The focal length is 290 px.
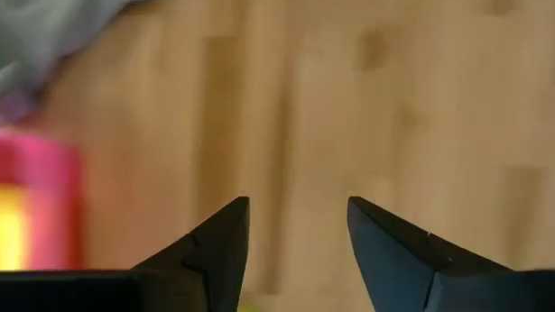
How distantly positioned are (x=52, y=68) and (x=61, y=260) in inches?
6.95

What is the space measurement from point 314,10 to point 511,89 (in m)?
0.187

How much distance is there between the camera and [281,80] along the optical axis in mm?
268

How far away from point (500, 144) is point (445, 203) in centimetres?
7.0

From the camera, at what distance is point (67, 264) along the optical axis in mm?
257

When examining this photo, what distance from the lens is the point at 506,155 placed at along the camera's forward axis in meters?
0.254

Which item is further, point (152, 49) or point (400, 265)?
point (152, 49)

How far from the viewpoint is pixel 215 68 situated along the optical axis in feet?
0.891

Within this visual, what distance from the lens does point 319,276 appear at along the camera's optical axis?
10.33 inches

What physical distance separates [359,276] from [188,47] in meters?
0.263

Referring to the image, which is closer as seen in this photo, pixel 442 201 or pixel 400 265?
pixel 400 265

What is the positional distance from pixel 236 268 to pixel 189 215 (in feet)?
0.661

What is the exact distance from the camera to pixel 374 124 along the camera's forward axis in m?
0.262

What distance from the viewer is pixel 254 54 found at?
0.885ft

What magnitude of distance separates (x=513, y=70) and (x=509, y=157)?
7.6cm

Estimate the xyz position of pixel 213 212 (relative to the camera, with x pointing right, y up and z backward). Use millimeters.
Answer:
(-59, -52, -269)

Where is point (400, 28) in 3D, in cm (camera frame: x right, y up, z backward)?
(11.0, 11.4, -26.2)

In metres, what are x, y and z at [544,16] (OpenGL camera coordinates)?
(0.231, 0.120, -0.253)

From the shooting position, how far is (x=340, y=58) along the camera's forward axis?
26.5cm

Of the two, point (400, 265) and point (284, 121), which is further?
point (284, 121)

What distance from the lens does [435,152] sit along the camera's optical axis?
258 mm
